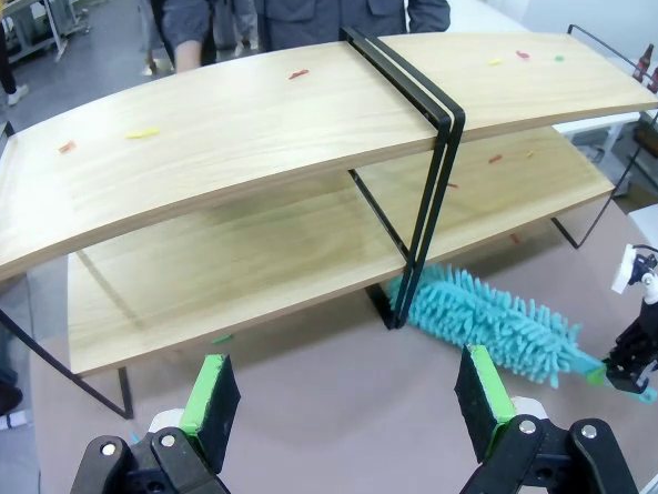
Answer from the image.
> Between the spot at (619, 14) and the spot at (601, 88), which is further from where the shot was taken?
spot at (619, 14)
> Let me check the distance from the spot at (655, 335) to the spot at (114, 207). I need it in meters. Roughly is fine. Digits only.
0.53
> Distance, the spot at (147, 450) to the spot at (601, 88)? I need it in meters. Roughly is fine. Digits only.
0.55
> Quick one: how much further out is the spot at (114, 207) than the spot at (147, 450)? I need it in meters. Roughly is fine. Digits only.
0.17
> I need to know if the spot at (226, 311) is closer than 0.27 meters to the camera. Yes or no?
No.
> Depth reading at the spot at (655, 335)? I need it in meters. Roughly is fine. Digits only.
0.33
